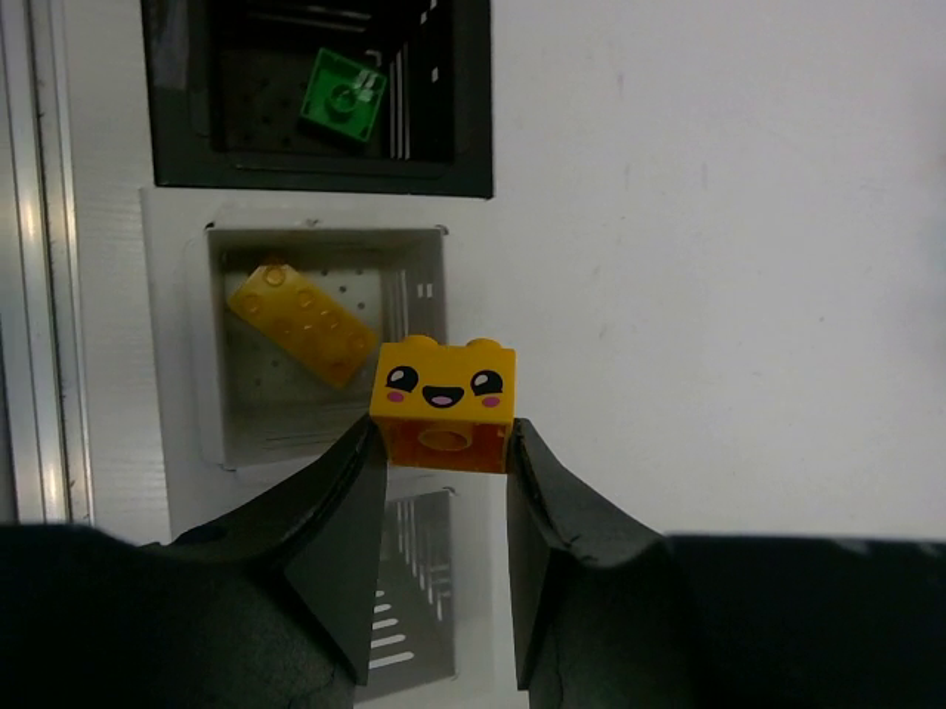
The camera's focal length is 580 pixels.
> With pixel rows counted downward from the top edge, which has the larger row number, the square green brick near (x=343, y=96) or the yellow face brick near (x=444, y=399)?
the yellow face brick
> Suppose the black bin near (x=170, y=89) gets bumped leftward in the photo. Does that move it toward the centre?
no
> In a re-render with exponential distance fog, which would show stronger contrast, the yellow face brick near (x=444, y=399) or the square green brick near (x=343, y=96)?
the yellow face brick
